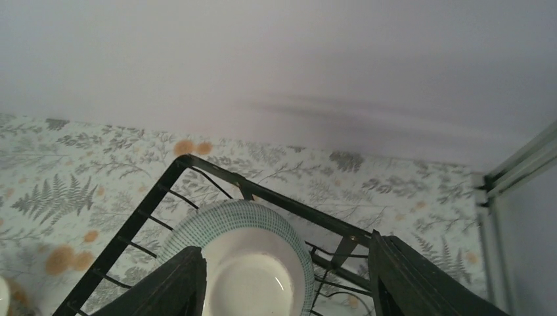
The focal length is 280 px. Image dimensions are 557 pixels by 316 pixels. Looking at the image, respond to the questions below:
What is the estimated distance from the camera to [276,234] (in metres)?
0.170

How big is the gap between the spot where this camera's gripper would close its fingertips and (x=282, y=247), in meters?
0.071

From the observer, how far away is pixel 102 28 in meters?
0.353

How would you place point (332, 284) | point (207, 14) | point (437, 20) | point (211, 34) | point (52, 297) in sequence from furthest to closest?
point (52, 297), point (332, 284), point (211, 34), point (207, 14), point (437, 20)

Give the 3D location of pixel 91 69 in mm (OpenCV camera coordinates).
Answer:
(-288, -139, 428)

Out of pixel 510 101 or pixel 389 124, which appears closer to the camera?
pixel 510 101

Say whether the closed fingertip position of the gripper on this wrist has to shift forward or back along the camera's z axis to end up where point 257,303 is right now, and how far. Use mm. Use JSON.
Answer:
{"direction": "forward", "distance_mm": 53}

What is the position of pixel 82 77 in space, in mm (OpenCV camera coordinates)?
(-319, -134, 451)

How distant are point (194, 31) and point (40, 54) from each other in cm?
27.6

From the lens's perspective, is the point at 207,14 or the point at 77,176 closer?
the point at 207,14

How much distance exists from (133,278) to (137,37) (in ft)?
1.130

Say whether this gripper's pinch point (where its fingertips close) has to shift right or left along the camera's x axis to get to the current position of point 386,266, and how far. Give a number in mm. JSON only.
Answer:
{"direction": "right", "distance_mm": 29}

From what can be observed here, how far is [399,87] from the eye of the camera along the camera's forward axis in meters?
0.344

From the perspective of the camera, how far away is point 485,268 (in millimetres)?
396

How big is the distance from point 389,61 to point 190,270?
12.26 inches

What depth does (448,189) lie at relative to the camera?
0.446 m

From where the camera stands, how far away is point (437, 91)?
1.107 ft

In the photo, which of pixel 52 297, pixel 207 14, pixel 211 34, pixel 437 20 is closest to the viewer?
pixel 437 20

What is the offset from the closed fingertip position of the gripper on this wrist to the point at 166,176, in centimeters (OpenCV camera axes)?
(-9.1, -2.2, 12.7)

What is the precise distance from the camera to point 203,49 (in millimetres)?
351

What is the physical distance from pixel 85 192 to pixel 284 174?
1.186ft

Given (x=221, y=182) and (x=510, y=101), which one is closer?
(x=510, y=101)

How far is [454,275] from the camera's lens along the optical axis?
0.386 metres

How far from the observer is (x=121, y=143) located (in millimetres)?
552

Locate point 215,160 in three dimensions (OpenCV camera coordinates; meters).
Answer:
(-0.116, 0.000, 0.513)

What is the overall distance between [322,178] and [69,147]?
1.658 feet

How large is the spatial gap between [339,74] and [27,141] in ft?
2.104
